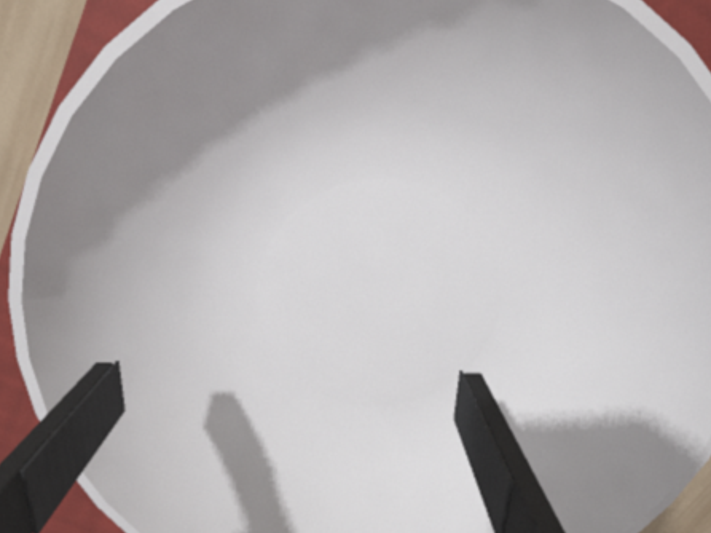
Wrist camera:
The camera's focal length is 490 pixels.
The offset in depth of the spot at <11, 380> relative to the spot at <83, 447> is 0.069 m.
The distance from the camera to the spot at <330, 209> is 0.148 m.
Measured from the camera, the bowl @ <388, 256> is 0.153 m away.
Relative to the spot at <648, 347>, the spot at <335, 423> is further back by 0.027 m.
The depth of the spot at <257, 489> is 0.162 m.
